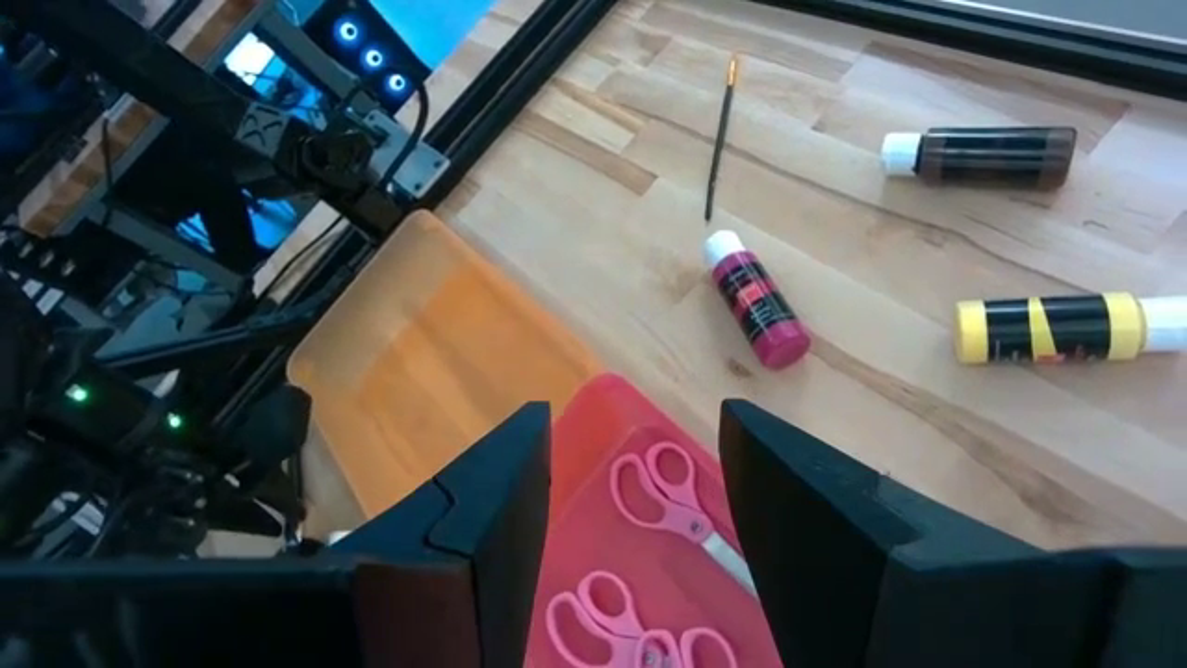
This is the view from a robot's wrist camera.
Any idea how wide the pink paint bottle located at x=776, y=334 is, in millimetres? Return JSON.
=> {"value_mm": 31}
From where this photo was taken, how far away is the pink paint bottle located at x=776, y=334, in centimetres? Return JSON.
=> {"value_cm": 36.3}
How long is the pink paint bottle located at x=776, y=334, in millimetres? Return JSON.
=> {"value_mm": 103}
